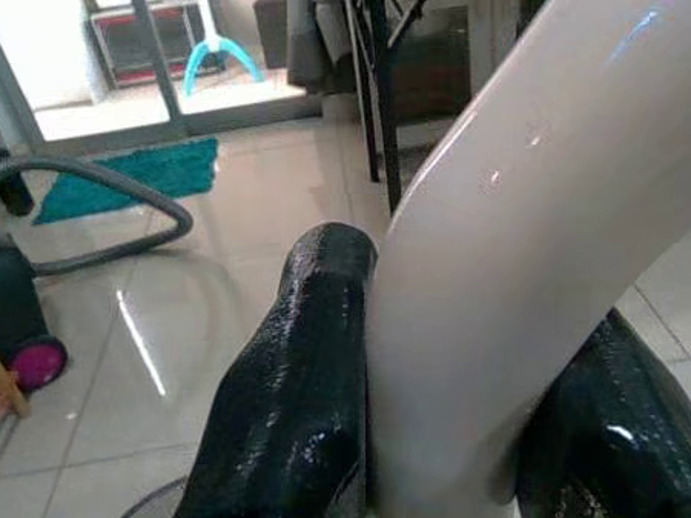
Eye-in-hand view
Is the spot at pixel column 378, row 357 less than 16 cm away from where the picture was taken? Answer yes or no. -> yes
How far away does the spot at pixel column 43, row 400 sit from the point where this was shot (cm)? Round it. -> 117
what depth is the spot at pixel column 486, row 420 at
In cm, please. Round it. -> 6
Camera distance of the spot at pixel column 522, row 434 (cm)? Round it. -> 7
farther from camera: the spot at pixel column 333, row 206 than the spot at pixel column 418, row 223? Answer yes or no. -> yes
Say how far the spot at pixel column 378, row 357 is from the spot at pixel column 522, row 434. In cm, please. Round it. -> 2
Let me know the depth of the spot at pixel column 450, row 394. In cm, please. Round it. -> 6
